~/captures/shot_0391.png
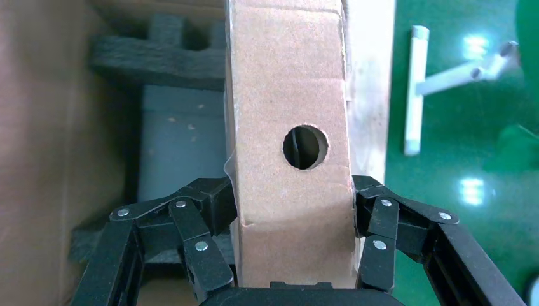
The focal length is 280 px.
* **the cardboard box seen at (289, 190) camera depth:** 12 cm
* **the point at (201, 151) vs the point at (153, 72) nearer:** The point at (153, 72)
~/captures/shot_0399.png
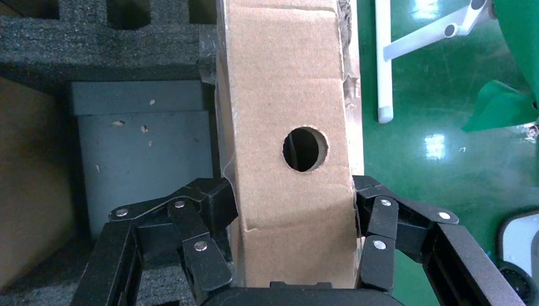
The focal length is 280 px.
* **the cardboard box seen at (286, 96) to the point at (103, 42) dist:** 25 cm
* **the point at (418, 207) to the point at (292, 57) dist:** 8 cm
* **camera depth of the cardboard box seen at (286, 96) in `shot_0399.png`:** 12 cm
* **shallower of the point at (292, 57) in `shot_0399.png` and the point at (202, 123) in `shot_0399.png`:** The point at (292, 57) in `shot_0399.png`
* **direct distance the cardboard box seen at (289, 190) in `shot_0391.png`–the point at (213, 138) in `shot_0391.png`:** 38 cm
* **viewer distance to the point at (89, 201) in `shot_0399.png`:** 37 cm
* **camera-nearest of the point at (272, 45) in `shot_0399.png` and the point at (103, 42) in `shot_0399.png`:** The point at (272, 45) in `shot_0399.png`
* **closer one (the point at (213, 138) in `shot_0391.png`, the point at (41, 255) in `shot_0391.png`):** The point at (41, 255) in `shot_0391.png`
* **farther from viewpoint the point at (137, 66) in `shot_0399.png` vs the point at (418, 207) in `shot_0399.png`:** The point at (137, 66) in `shot_0399.png`
